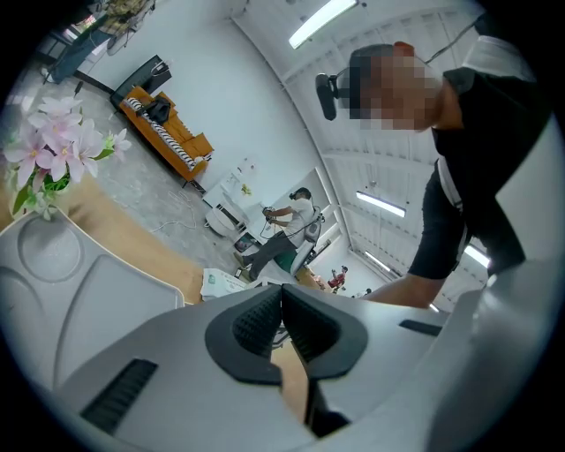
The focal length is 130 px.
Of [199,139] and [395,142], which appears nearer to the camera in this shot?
[395,142]

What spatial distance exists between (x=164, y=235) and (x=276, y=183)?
2.542m

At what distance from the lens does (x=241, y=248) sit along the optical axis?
79.54 inches

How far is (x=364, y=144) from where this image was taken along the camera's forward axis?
2.042 metres

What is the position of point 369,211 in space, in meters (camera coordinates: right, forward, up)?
(2.520, 3.426, 0.298)

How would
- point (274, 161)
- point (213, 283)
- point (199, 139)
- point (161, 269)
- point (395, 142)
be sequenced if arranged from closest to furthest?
1. point (161, 269)
2. point (213, 283)
3. point (395, 142)
4. point (199, 139)
5. point (274, 161)

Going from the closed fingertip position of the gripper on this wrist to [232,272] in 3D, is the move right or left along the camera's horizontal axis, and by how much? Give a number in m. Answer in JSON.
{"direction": "left", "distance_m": 0.571}

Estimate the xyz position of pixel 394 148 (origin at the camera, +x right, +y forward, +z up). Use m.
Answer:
(1.800, 1.598, 1.173)

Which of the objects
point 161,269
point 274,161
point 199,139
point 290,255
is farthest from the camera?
point 290,255

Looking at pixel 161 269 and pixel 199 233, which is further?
pixel 199 233

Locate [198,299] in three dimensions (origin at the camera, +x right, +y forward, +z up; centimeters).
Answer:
(-21.6, 28.2, -20.2)

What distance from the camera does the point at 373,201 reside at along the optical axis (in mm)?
2482

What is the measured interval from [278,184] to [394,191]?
2.536m

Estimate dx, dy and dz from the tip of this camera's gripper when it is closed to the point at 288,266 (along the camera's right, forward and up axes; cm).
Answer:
(17.5, 356.7, -121.4)

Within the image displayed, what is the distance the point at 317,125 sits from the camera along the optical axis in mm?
2624

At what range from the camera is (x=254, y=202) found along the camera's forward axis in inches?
118.64

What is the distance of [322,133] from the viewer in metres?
2.714

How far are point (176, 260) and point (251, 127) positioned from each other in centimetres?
283.2

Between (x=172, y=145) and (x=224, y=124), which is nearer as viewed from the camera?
(x=172, y=145)

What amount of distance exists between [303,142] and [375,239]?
12.628 ft

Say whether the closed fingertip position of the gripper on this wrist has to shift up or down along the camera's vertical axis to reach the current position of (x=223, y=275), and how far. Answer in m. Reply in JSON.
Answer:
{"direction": "down", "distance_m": 0.112}

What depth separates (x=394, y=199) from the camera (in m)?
2.351

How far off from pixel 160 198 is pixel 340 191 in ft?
13.813

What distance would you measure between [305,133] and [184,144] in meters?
2.575

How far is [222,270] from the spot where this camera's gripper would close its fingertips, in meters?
1.420

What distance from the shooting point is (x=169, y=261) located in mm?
289

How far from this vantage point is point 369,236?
417.1 cm
